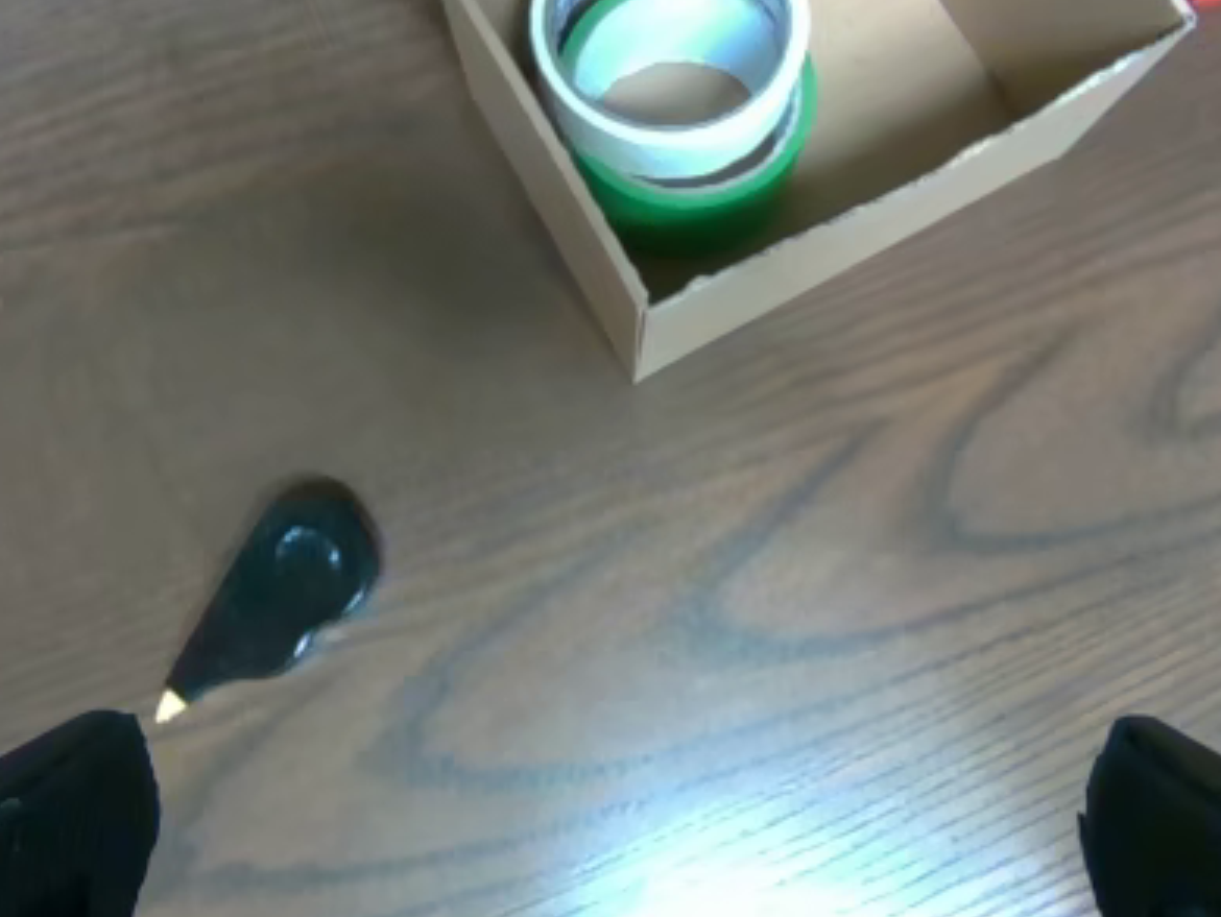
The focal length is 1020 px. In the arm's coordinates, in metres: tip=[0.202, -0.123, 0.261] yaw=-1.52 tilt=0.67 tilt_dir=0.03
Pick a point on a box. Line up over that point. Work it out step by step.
Box: at (997, 1)
Spot straight below the gripper: (596, 670)
Gap right in the picture ≈ 0.147 m
Gap up in the picture ≈ 0.244 m
Picture right, in the arm's axes = (cos(yaw), sin(yaw)) = (cos(-1.52), sin(-1.52)) = (0.051, -0.999)
Picture up, in the arm's axes = (-sin(yaw), cos(yaw)) = (0.999, 0.051)
Move = gap right · picture right + gap up · picture up = 0.147 · (0.051, -0.999) + 0.244 · (0.999, 0.051) = (0.251, -0.134) m
Goal = tip + move = (0.202, -0.123) + (0.251, -0.134) = (0.453, -0.257) m
Length of the move = √(0.251² + (-0.134)²) = 0.285 m
Lined up before moving (within 0.02 m)? 0.285 ≥ 0.02, so no
